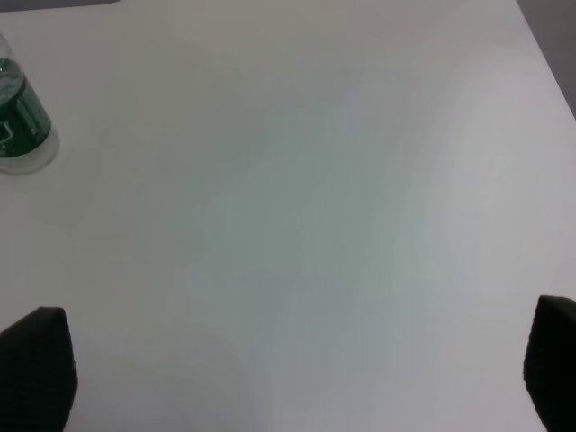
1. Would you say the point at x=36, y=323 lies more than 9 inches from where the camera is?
no
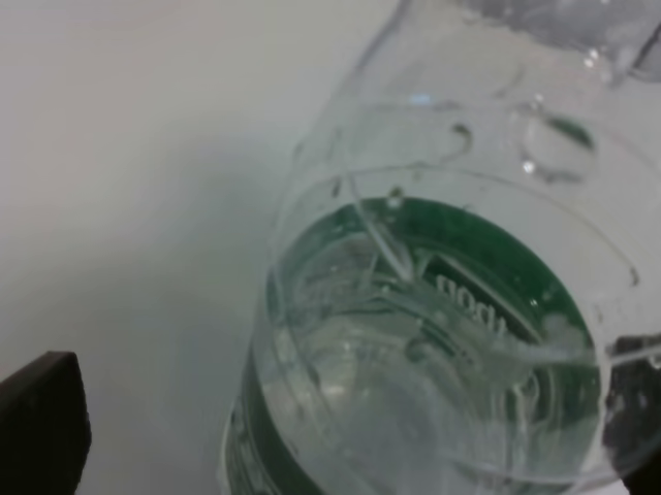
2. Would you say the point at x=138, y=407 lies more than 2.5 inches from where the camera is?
yes
